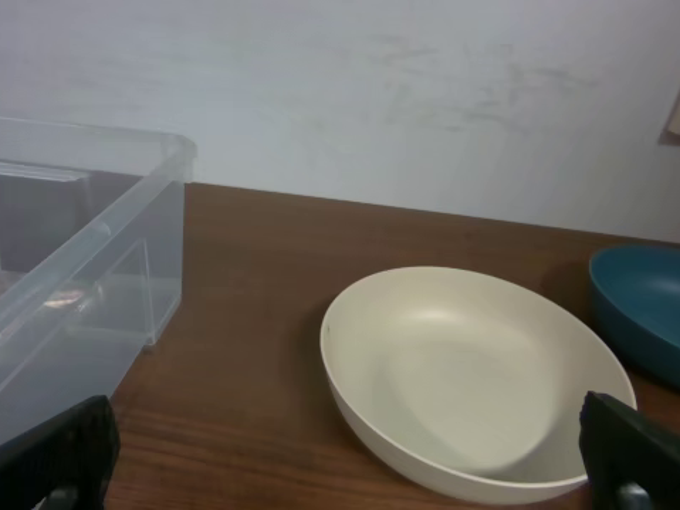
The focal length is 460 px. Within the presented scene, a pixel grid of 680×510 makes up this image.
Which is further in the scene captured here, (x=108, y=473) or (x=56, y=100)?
(x=56, y=100)

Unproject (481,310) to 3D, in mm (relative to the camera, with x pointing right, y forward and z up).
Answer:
(119, 385, -46)

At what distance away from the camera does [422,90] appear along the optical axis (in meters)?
0.544

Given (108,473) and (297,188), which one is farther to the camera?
(297,188)

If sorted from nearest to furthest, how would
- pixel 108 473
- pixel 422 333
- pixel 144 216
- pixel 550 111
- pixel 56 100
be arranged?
1. pixel 108 473
2. pixel 144 216
3. pixel 422 333
4. pixel 550 111
5. pixel 56 100

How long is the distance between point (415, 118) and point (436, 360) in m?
0.319

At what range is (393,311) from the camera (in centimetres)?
37.8

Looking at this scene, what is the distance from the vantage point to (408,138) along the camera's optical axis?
573 millimetres

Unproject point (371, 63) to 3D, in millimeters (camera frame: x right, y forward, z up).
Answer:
(37, 536, 224)

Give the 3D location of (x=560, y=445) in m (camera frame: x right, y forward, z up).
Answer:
(0.145, 0.303, -0.125)

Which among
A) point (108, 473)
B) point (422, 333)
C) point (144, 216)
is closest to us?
point (108, 473)

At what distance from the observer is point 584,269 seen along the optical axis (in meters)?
0.518

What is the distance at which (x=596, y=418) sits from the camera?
8.9cm

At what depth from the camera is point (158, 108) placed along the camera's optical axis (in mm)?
593

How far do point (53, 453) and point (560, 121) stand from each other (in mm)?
592

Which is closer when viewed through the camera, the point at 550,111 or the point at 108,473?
the point at 108,473

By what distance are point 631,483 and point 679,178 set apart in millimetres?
619

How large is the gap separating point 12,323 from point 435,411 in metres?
0.254

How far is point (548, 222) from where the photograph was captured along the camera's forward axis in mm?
609

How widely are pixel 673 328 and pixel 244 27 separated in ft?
1.815

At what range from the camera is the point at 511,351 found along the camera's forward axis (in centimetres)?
36.8

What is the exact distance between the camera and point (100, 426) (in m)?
0.089

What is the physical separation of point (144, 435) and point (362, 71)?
0.442 metres
